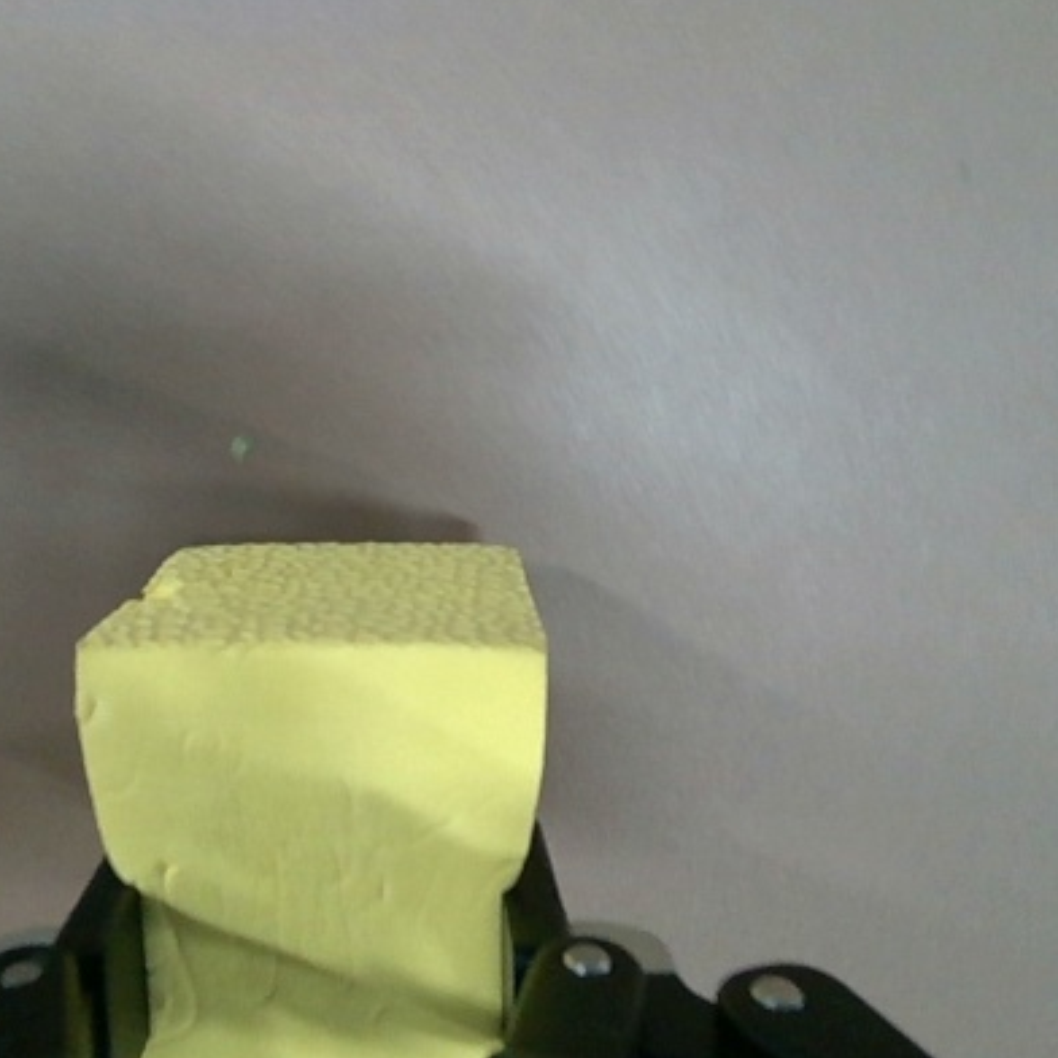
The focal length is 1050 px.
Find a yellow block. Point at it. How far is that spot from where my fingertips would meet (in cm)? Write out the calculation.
Where the fingertips would meet: at (332, 865), depth ~ 16.4 cm
Yellow block: at (314, 716), depth ~ 12.1 cm
Ahead = object depth - fingertip depth = 12.1 - 16.4 = -4.3 cm
Right of the fingertips ~ 0.1 cm
Down from the fingertips ~ -3.3 cm
Straight-line distance = sqrt(ahead**2 + right**2 + down**2) = sqrt((-4.3)**2 + 0.1**2 + (-3.3)**2) = 5.4 cm
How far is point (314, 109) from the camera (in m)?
0.184
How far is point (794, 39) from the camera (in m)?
0.180
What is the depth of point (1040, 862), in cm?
20.1
